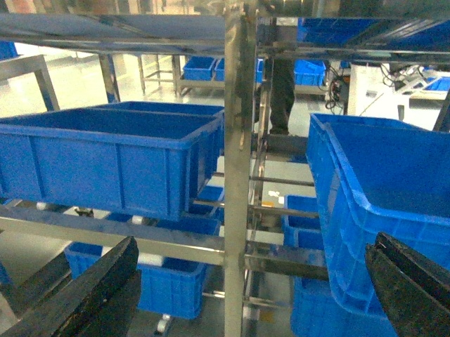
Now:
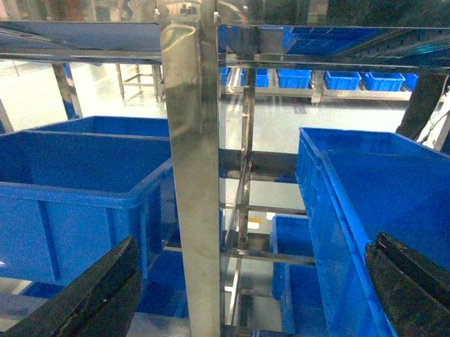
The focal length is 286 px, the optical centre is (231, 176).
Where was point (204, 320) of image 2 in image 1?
[235, 226]
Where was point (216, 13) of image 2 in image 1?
[256, 10]
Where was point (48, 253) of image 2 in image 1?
[119, 185]
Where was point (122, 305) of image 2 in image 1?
on the gripper
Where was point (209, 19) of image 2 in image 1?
[253, 12]
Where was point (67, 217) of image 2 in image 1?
[135, 157]
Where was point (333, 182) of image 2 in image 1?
[332, 140]
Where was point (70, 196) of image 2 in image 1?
[140, 140]
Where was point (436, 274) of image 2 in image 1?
on the gripper
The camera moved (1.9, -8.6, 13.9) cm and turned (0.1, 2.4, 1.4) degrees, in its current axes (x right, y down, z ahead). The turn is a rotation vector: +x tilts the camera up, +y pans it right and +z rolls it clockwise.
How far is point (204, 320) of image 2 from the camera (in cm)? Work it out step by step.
In image 1: (235, 226)
Lens distortion: small
With the camera's turn undone = (235, 226) rotated by (-0.1, -2.4, -1.4) degrees = (224, 227)
Disparity in y = 227 - 320 = -93 px
Pixels from centre = 227 - 176 = 51 px
Depth = (focal length × move down - pixels from centre × move ahead) / disparity = (286 × (-8.6) - 51 × 13.9) / (-93) = (-2459.6 - 708.9) / (-93) = -3168.5 / (-93) = 34.1 cm
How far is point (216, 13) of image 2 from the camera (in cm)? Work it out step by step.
In image 1: (256, 10)
Lens distortion: small
With the camera's turn undone = (256, 10) rotated by (-0.1, -2.4, -1.4) degrees = (240, 11)
Disparity in x = 240 - 216 = 24 px
Pixels from centre = 240 - 231 = 9 px
Depth = (focal length × move right - pixels from centre × move ahead) / disparity = (286 × 1.9 - 9 × 13.9) / 24 = (543.4 - 125.1) / 24 = 418.3 / 24 = 17.4 cm
